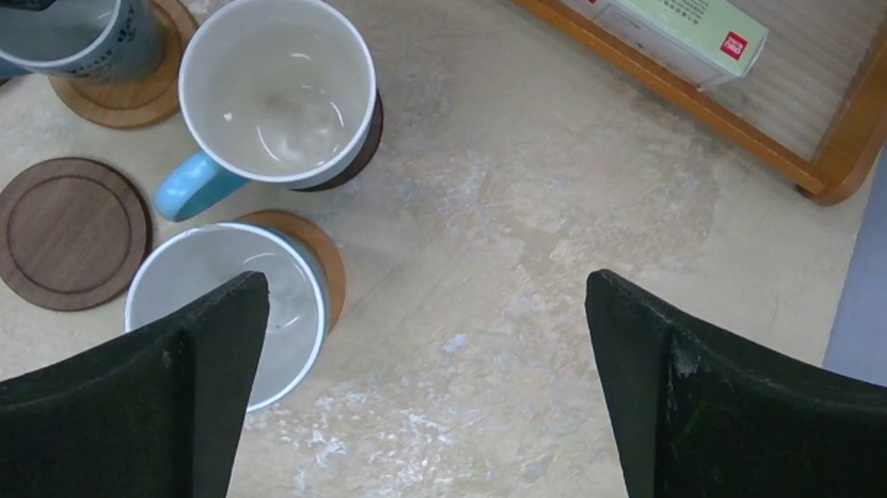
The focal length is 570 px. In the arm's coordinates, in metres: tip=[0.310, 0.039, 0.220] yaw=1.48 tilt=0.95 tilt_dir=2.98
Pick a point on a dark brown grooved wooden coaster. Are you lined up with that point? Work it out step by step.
Dark brown grooved wooden coaster: pixel (69, 230)
Going straight down, the gripper lands at: (396, 263)
Offset right in the image ≈ -0.192 m
Offset up in the image ≈ 0.020 m
Image right, in the arm's axes = (cos(yaw), sin(yaw)) = (cos(1.48), sin(1.48)) = (0.091, 0.996)
Image up, in the arm's axes = (-sin(yaw), cos(yaw)) = (-0.996, 0.091)
Move = offset right × image right + offset up × image up = -0.192 × (0.091, 0.996) + 0.020 × (-0.996, 0.091) = (-0.037, -0.189) m
Target = tip + move = (0.310, 0.039) + (-0.037, -0.189) = (0.273, -0.150) m
Length of the move = √((-0.037)² + (-0.189)²) = 0.193 m
Lined up (within 0.02 m)? 0.193 ≥ 0.02, so no
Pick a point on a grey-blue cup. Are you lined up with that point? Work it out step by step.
Grey-blue cup: pixel (102, 38)
Going straight down, the gripper lands at: (396, 263)
Offset right in the image ≈ -0.134 m
Offset up in the image ≈ 0.101 m
Image right, in the arm's axes = (cos(yaw), sin(yaw)) = (cos(1.48), sin(1.48)) = (0.091, 0.996)
Image up, in the arm's axes = (-sin(yaw), cos(yaw)) = (-0.996, 0.091)
Move = offset right × image right + offset up × image up = -0.134 × (0.091, 0.996) + 0.101 × (-0.996, 0.091) = (-0.113, -0.124) m
Target = tip + move = (0.310, 0.039) + (-0.113, -0.124) = (0.197, -0.085) m
Length of the move = √((-0.113)² + (-0.124)²) = 0.168 m
Lined up (within 0.02 m)? 0.168 ≥ 0.02, so no
